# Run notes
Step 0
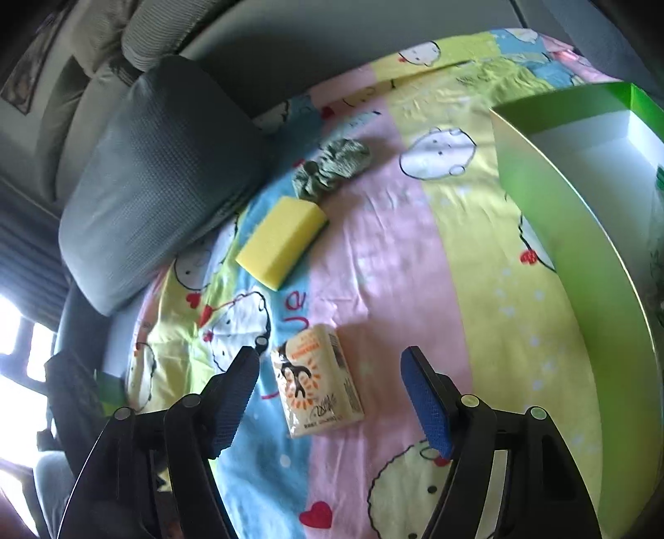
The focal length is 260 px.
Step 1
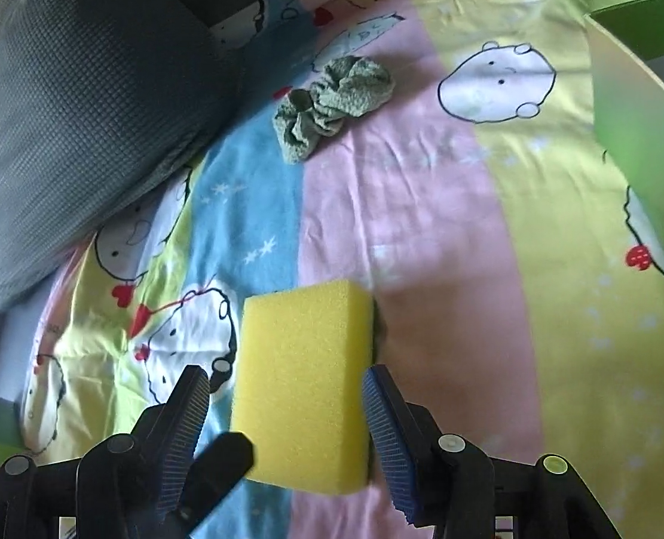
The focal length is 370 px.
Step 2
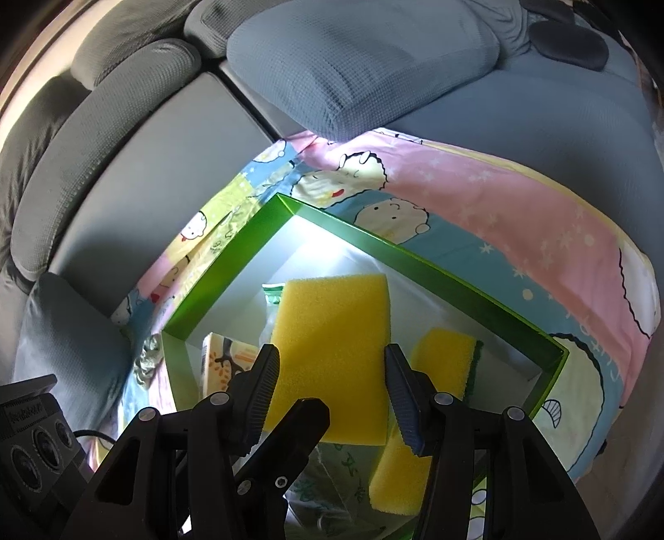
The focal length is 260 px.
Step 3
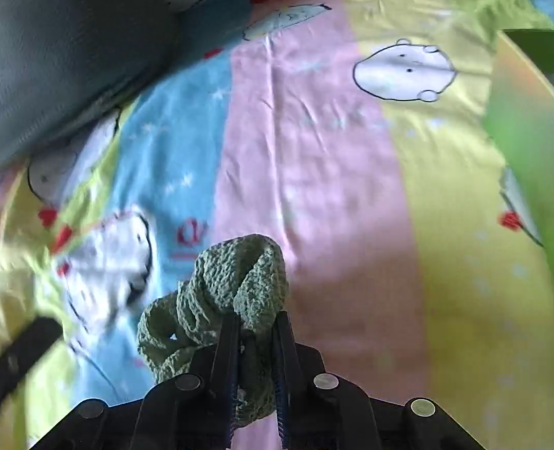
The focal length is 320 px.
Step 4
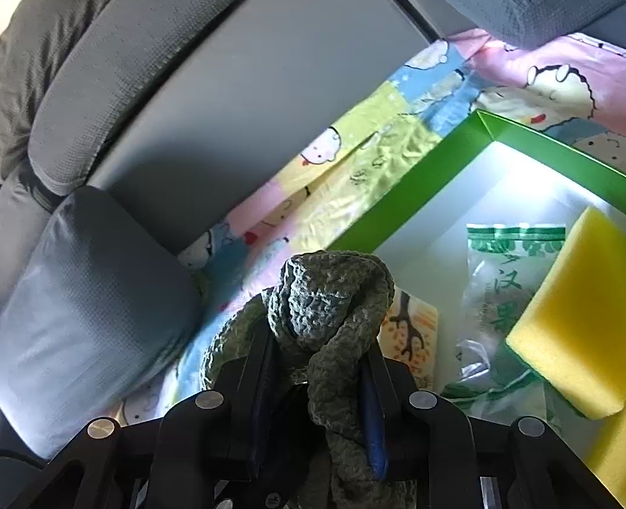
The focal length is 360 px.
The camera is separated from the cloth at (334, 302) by 10 cm.
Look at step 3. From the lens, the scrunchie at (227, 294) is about 12 cm away.
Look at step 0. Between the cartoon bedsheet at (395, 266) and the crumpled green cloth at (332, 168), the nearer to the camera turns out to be the cartoon bedsheet.
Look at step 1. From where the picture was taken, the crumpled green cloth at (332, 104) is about 23 cm away.
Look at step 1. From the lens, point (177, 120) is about 32 cm away.
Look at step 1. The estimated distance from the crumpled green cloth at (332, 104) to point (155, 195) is 29 cm.
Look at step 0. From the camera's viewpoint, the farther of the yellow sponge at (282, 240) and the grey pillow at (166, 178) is the grey pillow.
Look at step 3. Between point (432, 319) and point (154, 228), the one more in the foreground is point (432, 319).
